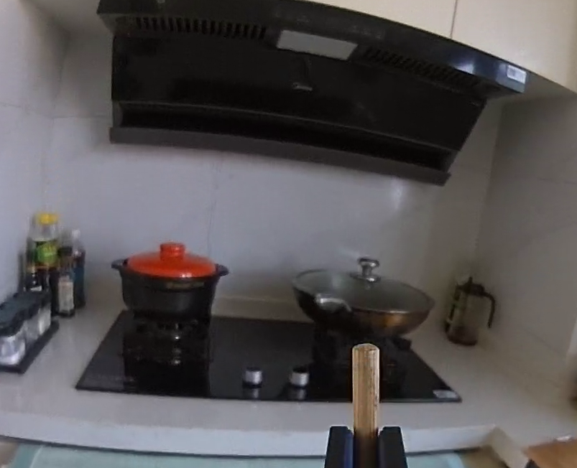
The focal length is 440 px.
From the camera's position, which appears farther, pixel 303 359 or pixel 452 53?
pixel 303 359

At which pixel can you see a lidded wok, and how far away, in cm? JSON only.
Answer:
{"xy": [365, 298], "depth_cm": 87.0}

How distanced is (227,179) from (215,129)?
0.16 m

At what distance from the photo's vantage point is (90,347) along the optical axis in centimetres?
85.2

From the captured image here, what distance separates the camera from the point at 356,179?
1.20 m

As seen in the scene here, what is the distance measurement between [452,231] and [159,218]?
2.718ft

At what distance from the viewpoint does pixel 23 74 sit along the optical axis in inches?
31.86

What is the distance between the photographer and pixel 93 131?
42.62 inches

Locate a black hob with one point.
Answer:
[257,362]

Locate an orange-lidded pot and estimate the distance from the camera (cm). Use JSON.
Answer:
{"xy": [171, 283], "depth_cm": 82.6}

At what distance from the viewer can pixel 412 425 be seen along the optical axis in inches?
27.35

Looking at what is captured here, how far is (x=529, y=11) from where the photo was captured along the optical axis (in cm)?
80.7

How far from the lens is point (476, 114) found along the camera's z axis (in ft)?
3.32

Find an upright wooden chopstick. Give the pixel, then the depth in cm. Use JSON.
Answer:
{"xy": [365, 384], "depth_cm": 12.4}

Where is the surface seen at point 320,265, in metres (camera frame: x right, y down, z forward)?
(0.087, 0.086, 1.224)

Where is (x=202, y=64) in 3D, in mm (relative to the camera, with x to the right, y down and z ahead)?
(-197, -378, 920)

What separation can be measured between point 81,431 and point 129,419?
3.33 inches

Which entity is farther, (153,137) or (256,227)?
(256,227)

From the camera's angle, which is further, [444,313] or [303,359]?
[444,313]

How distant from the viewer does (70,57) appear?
1044 mm

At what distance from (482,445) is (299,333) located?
0.52 meters
